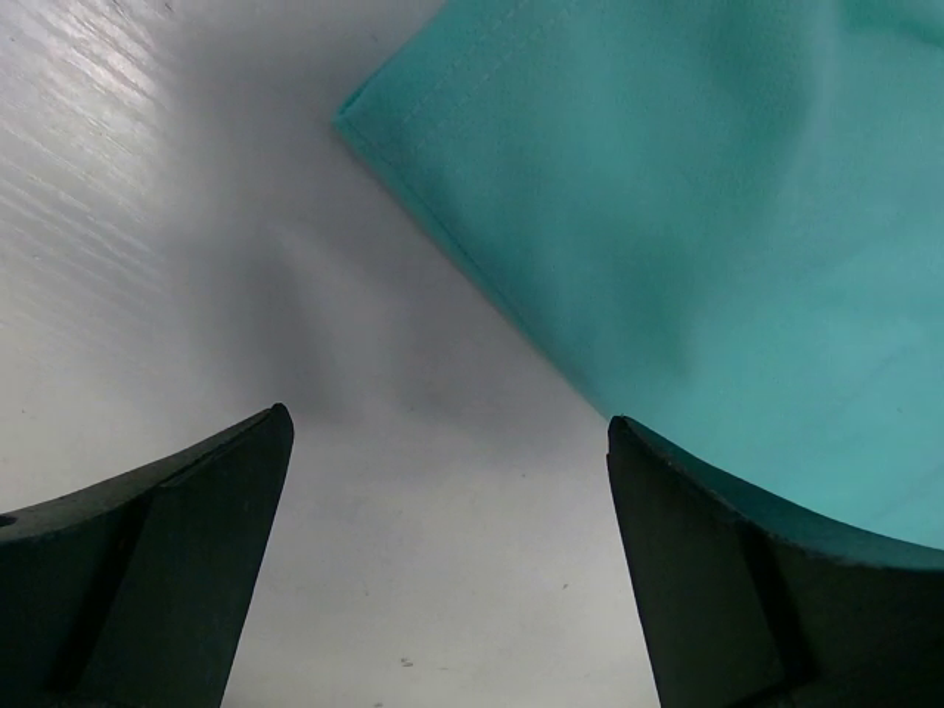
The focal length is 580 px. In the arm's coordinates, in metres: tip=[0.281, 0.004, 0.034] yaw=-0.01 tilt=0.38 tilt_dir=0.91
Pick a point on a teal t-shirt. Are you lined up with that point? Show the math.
Teal t-shirt: at (689, 191)
Where the gripper would land: (429, 368)
Offset right in the picture ≈ 0.072 m
Offset up in the picture ≈ 0.050 m
Picture right, in the arm's axes = (cos(yaw), sin(yaw)) = (cos(-0.01), sin(-0.01)) = (1.000, -0.010)
Picture up, in the arm's axes = (-sin(yaw), cos(yaw)) = (0.010, 1.000)
Move = offset right · picture right + offset up · picture up = 0.072 · (1.000, -0.010) + 0.050 · (0.010, 1.000) = (0.072, 0.049) m
Goal = tip + move = (0.281, 0.004) + (0.072, 0.049) = (0.353, 0.053) m
Length of the move = √(0.072² + 0.049²) = 0.087 m
Lined up (within 0.02 m)? 0.087 ≥ 0.02, so no
